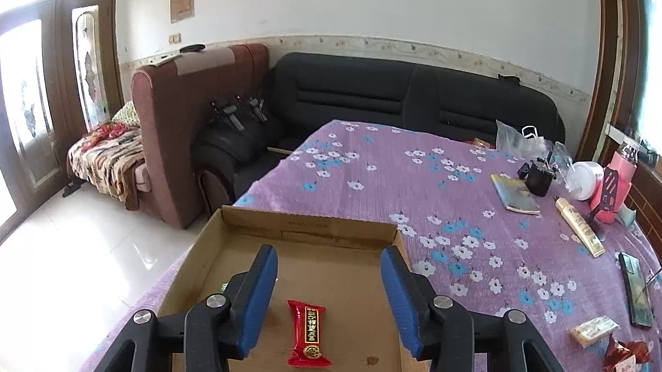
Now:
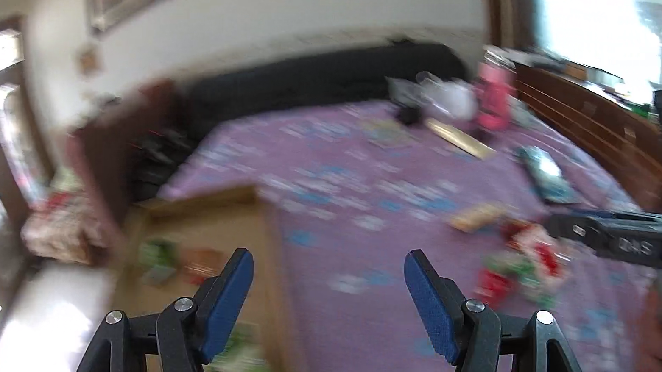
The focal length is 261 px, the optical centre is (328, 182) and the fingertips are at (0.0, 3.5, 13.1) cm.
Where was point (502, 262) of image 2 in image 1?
out of view
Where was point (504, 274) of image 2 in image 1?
out of view
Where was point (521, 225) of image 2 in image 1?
[618, 348]
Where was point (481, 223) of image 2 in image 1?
[594, 339]
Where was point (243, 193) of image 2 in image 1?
[375, 237]
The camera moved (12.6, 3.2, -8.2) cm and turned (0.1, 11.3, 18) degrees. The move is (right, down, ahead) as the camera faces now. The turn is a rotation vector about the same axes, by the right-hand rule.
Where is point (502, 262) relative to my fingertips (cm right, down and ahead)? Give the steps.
Same point in image 1: out of view, so can't triangulate
Depth by eye ≈ 22.0 cm
Right of the camera ≈ 18.2 cm
Down from the camera ≈ 8.4 cm
Offset = (right, down, depth) - fingertips = (18.2, 8.4, 22.0) - (0.0, 3.5, 13.1) = (18.2, 4.9, 8.9) cm
Between the fingers? no
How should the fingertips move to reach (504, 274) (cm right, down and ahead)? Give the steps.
Same point in image 1: out of view, so can't triangulate
Depth by eye ≈ 20.5 cm
Right of the camera ≈ 17.5 cm
Down from the camera ≈ 9.1 cm
Offset = (right, down, depth) - fingertips = (17.5, 9.1, 20.5) - (0.0, 3.5, 13.1) = (17.5, 5.6, 7.4) cm
Between the fingers? no
